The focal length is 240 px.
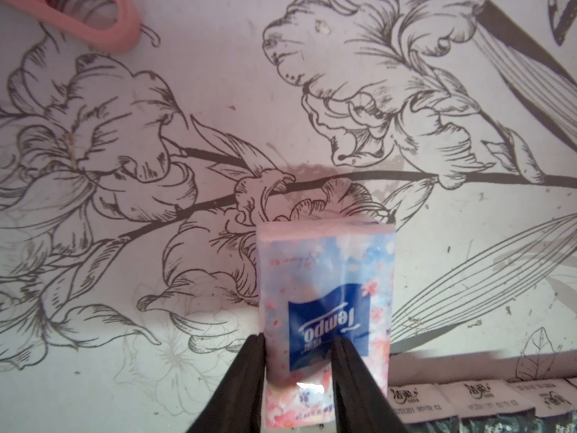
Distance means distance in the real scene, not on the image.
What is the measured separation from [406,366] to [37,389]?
0.170m

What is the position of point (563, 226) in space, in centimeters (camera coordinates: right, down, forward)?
(15.9, 0.5, 13.2)

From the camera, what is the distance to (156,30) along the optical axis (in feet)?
0.301

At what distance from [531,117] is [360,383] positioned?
0.149m

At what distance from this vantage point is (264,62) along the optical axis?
0.321 feet

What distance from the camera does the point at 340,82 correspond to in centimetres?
10.3

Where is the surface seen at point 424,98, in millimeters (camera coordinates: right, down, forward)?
(63, -52, 109)

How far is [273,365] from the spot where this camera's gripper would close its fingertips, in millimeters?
12

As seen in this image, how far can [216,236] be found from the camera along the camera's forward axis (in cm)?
10.6

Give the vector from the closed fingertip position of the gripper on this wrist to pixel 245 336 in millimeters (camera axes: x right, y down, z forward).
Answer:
(-25, 3, 19)

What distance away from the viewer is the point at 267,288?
0.087m

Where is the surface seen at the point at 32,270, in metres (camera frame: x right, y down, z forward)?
(-0.098, 0.019, 0.099)

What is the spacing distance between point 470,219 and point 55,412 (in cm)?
20.8

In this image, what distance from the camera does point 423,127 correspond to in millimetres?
111

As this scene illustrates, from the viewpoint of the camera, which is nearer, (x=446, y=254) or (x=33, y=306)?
(x=33, y=306)

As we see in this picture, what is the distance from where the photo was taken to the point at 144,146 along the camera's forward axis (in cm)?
9.7

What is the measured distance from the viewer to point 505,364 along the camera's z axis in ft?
0.465

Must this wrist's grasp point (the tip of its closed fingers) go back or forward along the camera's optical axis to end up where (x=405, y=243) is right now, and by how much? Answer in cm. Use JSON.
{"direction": "forward", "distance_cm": 2.3}

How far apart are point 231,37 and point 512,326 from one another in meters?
0.205

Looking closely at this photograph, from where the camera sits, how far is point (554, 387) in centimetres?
13.9

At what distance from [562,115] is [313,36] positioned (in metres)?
0.138

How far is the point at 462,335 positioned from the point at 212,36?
185mm

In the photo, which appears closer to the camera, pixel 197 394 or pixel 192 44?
pixel 192 44

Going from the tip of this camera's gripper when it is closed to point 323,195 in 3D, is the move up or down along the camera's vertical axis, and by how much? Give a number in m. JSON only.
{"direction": "up", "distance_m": 0.058}
